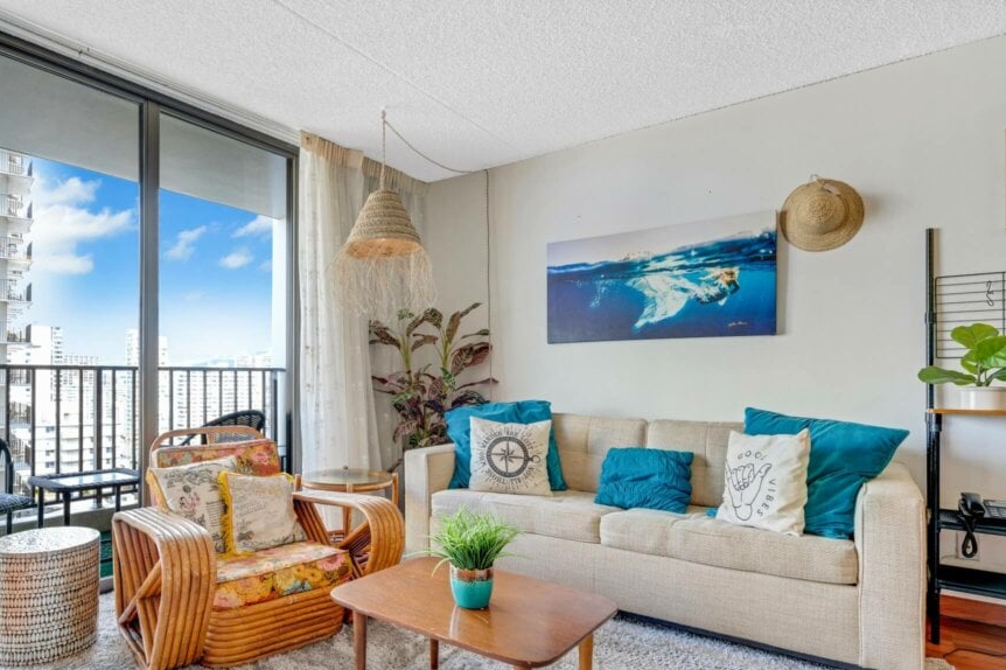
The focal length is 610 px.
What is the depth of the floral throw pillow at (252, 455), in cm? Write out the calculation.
Edges: (218, 456), (277, 450)
Real span ~ 27.5 cm
Apparent span = sqrt((277 - 218)**2 + (456 - 450)**2) = 59 px
Depth = focal length * real span / apparent span = 610 * 27.5 / 59 = 284.3 cm
